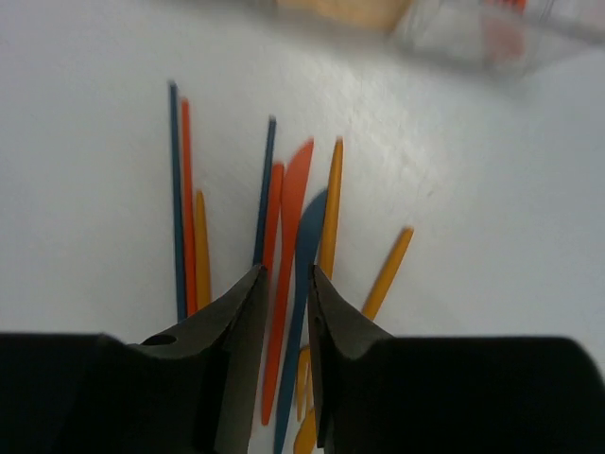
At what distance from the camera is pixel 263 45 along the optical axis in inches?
8.45

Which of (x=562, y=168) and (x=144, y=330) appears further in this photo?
(x=144, y=330)

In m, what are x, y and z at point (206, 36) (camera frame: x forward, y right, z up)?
(0.215, -0.056, 0.115)

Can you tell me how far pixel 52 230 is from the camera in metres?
0.238

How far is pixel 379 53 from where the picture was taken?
8.40 inches

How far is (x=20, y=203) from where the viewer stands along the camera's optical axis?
9.27 inches

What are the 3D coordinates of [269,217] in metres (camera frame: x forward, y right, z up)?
(0.229, -0.020, 0.010)

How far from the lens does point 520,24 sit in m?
0.207

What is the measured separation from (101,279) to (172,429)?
0.708 feet

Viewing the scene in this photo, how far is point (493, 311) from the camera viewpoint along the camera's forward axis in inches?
9.33

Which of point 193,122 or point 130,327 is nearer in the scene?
point 193,122

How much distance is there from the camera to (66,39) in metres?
0.217

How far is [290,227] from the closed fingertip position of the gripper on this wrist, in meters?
0.084

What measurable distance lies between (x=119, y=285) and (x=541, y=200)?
27.3 centimetres

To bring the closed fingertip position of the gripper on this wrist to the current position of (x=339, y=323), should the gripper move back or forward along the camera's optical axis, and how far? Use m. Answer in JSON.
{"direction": "back", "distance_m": 0.061}

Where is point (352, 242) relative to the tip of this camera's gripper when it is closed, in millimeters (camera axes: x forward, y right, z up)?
(83, 37, 10)

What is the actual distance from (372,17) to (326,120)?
0.063 metres

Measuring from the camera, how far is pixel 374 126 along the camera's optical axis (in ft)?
0.722

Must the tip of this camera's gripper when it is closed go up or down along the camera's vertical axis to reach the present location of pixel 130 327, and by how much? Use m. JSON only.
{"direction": "down", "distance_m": 0.047}

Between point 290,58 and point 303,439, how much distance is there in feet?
0.817

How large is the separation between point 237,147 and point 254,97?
3.1 cm

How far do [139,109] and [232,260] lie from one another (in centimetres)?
10.8

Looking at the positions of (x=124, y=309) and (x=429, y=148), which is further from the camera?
(x=124, y=309)

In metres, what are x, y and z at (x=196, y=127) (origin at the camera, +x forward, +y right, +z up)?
(0.223, -0.065, 0.064)

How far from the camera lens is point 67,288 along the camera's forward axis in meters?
0.244
